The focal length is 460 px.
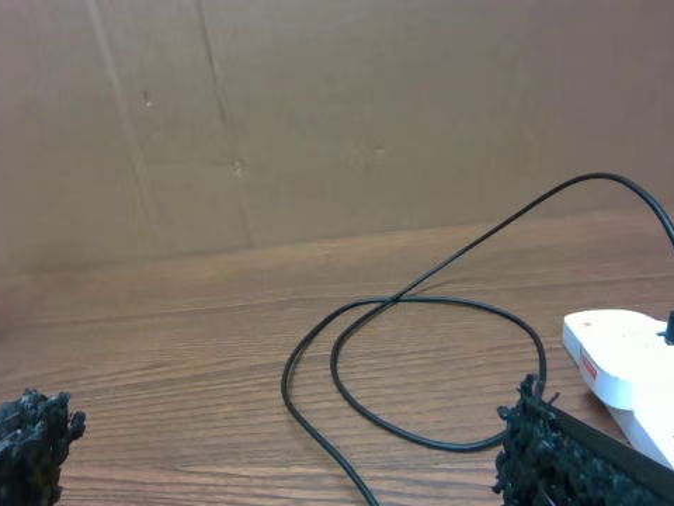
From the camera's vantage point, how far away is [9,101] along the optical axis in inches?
23.05

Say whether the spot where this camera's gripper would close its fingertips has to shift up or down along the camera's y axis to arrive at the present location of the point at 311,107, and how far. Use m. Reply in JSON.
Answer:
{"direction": "up", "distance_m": 0.218}

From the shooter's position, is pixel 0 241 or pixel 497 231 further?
pixel 0 241

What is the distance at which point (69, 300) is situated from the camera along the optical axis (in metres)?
0.584

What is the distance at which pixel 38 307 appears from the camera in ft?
1.899

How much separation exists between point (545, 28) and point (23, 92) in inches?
26.13

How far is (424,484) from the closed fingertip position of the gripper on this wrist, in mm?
232

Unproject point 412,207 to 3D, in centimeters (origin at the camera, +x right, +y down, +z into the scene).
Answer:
(9.9, -6.1, 62.4)

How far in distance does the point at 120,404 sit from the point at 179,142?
1.172 feet

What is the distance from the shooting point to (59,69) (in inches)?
22.25

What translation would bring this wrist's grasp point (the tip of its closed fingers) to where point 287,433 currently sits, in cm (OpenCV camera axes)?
(-2.8, 9.9, 24.2)

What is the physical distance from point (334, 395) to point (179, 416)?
0.426 feet

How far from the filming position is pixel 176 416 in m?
0.365

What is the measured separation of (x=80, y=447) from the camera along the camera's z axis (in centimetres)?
34.4

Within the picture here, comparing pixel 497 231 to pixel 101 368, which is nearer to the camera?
pixel 101 368

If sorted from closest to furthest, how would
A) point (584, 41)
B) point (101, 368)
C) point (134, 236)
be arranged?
point (101, 368)
point (584, 41)
point (134, 236)

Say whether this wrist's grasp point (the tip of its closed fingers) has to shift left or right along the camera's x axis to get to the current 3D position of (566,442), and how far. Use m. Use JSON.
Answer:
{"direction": "right", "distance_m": 0.049}

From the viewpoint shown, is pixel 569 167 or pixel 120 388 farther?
pixel 569 167

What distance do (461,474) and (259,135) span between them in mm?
457

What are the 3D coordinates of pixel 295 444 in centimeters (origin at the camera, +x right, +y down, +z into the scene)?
(-3.0, 13.8, 32.6)

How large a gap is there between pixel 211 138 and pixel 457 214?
0.343m

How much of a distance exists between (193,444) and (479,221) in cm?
45.7

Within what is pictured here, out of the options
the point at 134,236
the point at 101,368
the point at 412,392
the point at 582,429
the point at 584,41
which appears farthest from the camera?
the point at 134,236

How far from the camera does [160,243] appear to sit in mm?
665

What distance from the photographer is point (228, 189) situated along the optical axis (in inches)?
24.62

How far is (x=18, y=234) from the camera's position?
0.670 metres

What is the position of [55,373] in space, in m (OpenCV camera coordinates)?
(-0.288, 0.123, 0.438)
